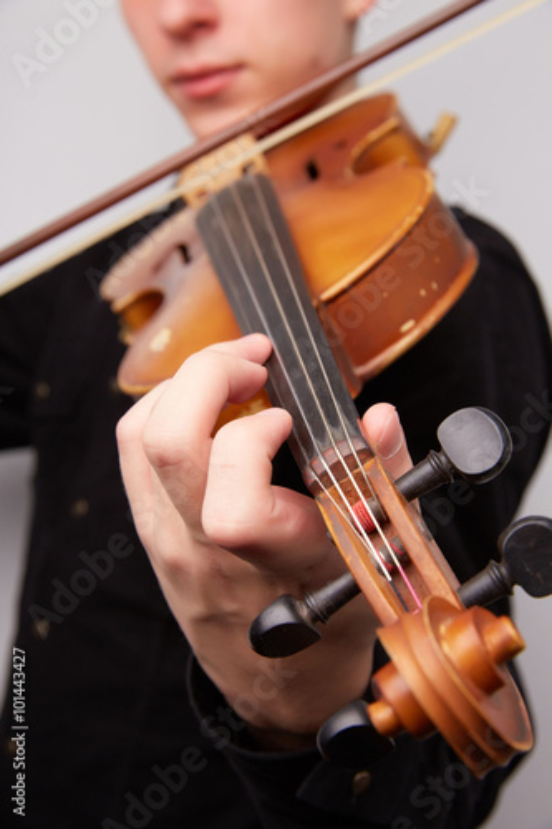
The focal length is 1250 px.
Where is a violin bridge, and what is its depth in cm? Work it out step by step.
Position in the image: (221, 169)
Opposite edges: (183, 193), (256, 148)
Size in the image = √((256 − 183)² + (193 − 148)²) = 86 px
Physical size ≈ 4.0 cm
Distance from the camera = focal length × physical size ÷ size in the image = 1250 × 4.0 ÷ 86 = 58.1 cm
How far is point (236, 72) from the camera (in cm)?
60.4
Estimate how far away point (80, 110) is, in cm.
78.2
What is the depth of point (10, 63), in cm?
78.0
